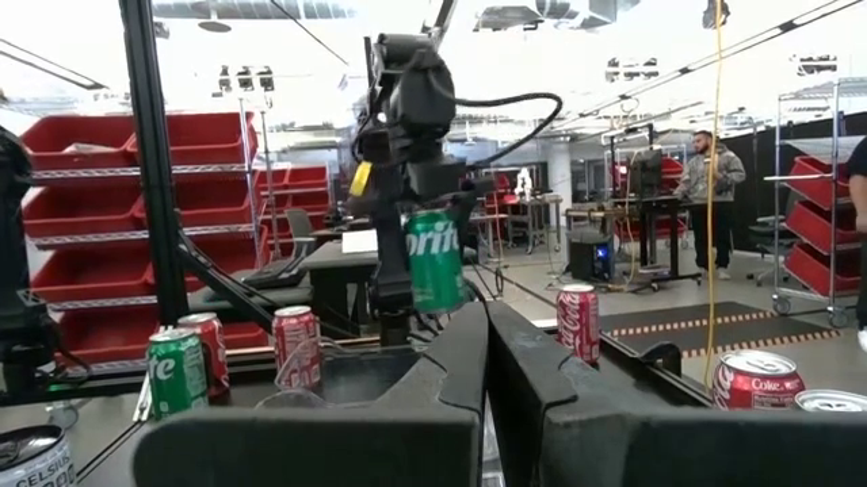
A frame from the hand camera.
Input: Figure out the three-component gripper-frame offset to the silver can at x=817, y=399.
Output: Estimate: 26.6 centimetres right, 16.1 centimetres down and 16.2 centimetres forward.
Input: Forward distance along the gripper's axis, fingertips to the green can at x=431, y=232?
Output: Approx. 40.0 centimetres.
Input: What's the left-right, up-down, front-back correction to get the jaws on the red can at x=756, y=379?
Output: Move 25.4 centimetres right, 17.6 centimetres down and 20.4 centimetres forward.
Input: Which side would I find the green can at x=431, y=232 on relative to my fingers, left or right?
Output: Should be left.
